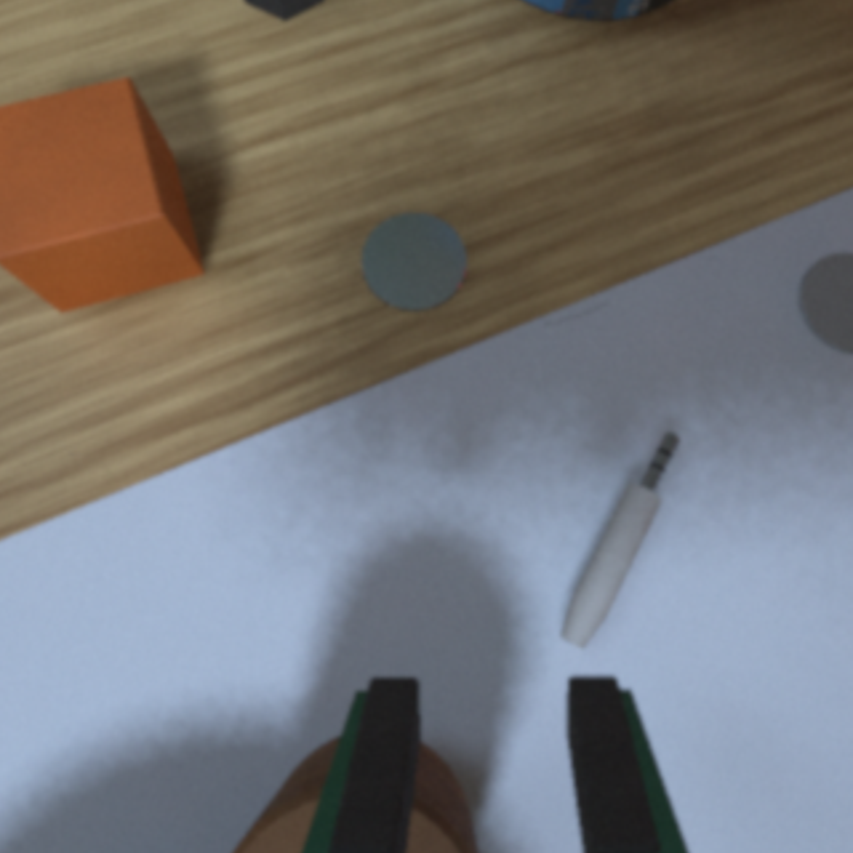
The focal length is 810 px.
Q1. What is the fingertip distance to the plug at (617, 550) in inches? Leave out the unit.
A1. 2.3

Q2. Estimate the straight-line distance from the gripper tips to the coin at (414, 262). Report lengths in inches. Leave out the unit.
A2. 3.9

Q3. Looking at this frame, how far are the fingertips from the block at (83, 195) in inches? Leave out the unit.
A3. 4.5

